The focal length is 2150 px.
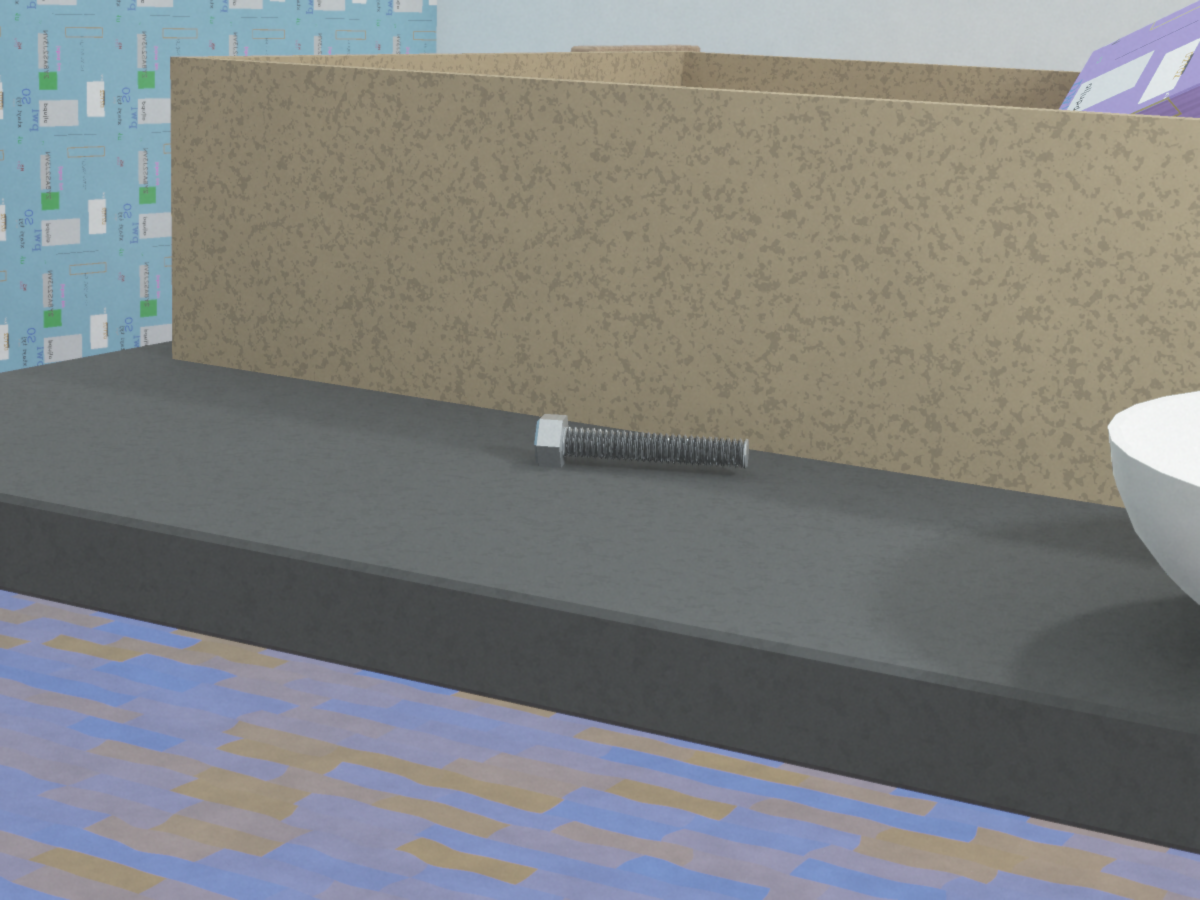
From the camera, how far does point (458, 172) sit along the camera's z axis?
2.558ft

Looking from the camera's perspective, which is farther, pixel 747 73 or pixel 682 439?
pixel 747 73

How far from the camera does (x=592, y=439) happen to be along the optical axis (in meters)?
0.694

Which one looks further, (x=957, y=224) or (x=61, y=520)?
(x=957, y=224)

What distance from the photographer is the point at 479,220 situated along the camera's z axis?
2.553 feet

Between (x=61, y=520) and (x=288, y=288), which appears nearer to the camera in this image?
(x=61, y=520)

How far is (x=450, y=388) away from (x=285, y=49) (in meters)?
3.723

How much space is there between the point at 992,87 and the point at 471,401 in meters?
0.405

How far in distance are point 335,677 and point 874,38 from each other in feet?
5.676

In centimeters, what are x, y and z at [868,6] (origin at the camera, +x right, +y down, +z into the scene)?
(49.3, -81.4, 394.8)

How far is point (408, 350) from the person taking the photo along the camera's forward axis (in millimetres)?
805

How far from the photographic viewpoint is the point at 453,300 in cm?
79.0

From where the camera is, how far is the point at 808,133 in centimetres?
70.4

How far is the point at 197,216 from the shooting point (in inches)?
33.41

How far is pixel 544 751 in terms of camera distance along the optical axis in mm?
2634

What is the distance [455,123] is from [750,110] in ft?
0.394

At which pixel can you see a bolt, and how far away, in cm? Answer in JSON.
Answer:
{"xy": [631, 446], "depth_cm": 69.2}

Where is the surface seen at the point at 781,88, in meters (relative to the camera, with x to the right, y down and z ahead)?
(0.096, -0.191, 1.134)
